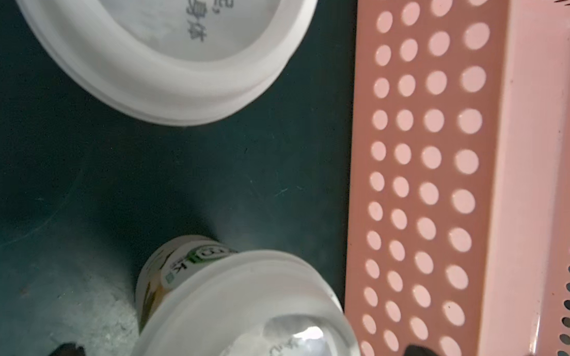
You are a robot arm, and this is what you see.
Prompt: Depth-wise, which is further back, the point at (36, 84) or the point at (433, 136)?
Response: That's the point at (433, 136).

Prompt: Depth-wise, which is further back, the point at (388, 228) or the point at (255, 263)?
Response: That's the point at (388, 228).

Prompt: Depth-wise, which is further back, the point at (411, 207) or the point at (347, 112)?
Response: That's the point at (347, 112).

Prompt: Depth estimate for the point at (110, 323), please. I need it in millimeters.
Response: That's 143 mm.

